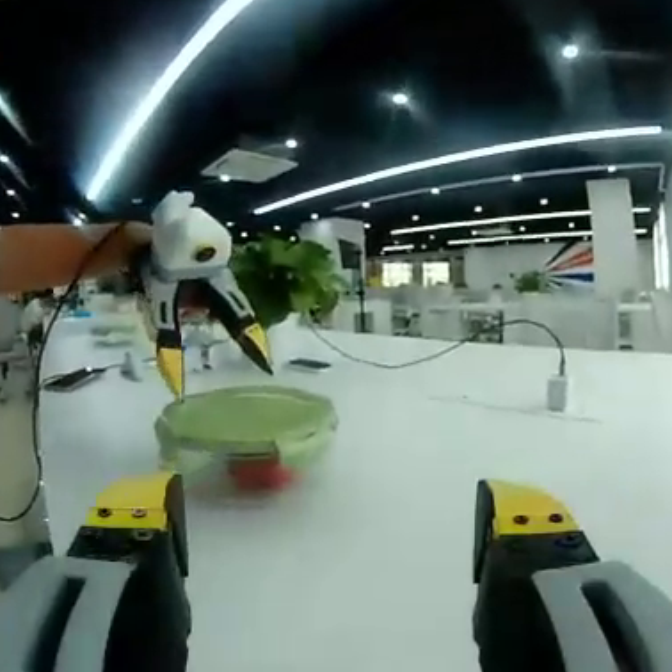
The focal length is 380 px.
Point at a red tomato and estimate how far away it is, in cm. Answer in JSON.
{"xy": [262, 472], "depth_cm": 31.2}
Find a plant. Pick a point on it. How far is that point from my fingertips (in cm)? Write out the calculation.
Where the fingertips would meet: at (377, 458), depth ~ 12.8 cm
Plant: at (288, 280), depth ~ 79.7 cm
Forward = object depth - fingertip depth = 79.7 - 12.8 = 66.9 cm
Right of the fingertips ~ -13.2 cm
Down from the fingertips ~ -10.9 cm
Straight-line distance = sqrt(forward**2 + right**2 + down**2) = sqrt(66.9**2 + (-13.2)**2 + (-10.9)**2) = 69.1 cm
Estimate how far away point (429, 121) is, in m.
3.502
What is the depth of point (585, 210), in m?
4.615
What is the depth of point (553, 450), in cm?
35.7
